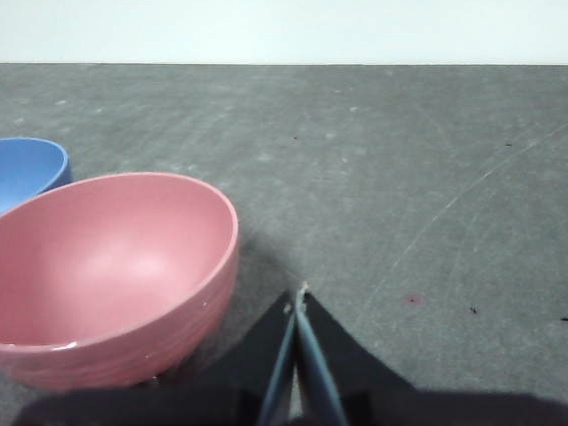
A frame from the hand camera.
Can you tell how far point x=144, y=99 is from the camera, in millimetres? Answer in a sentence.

The camera is separated from point x=144, y=99 by 666 mm.

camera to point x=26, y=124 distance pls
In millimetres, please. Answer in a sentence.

In camera coordinates, point x=26, y=124 has a depth of 610 mm.

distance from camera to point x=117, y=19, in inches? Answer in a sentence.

The distance from the camera to point x=117, y=19 is 31.6 in.

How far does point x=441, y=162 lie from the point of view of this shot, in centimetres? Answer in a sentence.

Point x=441, y=162 is at a depth of 44.5 cm.

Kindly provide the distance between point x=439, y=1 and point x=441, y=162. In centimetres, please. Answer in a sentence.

The direct distance between point x=439, y=1 and point x=441, y=162 works out to 35.6 cm.

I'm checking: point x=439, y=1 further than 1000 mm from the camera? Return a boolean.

False

